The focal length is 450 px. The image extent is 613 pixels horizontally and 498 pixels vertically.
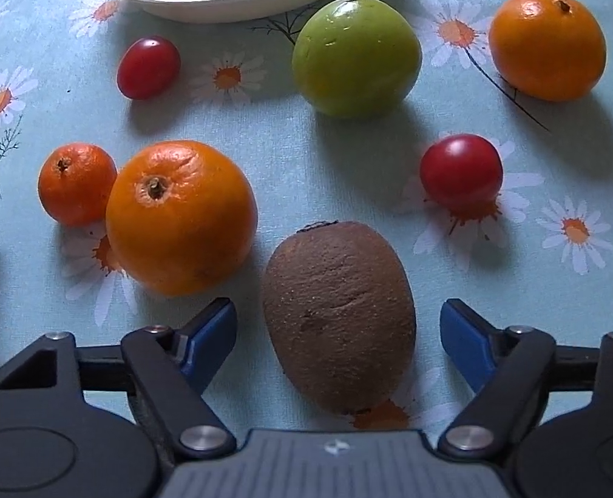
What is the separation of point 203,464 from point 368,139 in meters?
0.166

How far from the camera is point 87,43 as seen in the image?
241mm

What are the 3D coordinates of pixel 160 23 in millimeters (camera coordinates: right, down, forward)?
(-90, -133, 238)

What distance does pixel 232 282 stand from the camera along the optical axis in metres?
0.175

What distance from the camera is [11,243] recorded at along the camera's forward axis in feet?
0.628

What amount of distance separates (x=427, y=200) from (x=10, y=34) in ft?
1.039

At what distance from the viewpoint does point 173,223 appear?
5.60 inches

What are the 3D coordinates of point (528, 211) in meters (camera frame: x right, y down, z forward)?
(0.094, -0.014, 0.176)

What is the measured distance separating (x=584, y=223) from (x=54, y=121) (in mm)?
273

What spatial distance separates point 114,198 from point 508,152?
0.545ft

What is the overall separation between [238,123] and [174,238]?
8.4cm

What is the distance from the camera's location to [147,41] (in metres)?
0.200

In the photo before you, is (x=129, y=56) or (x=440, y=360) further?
(x=129, y=56)

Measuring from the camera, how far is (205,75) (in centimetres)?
21.8

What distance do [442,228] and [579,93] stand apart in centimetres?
9.7

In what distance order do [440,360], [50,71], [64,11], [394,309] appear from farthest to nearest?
[64,11]
[50,71]
[440,360]
[394,309]

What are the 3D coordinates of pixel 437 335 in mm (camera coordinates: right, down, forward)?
(48, 33, 161)

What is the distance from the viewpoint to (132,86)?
20.3 centimetres

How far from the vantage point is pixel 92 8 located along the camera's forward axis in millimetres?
255

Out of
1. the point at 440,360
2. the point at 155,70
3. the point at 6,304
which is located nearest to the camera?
the point at 440,360

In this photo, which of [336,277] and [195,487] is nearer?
[195,487]

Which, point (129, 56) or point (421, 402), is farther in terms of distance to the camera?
point (129, 56)

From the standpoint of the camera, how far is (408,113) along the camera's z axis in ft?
0.655
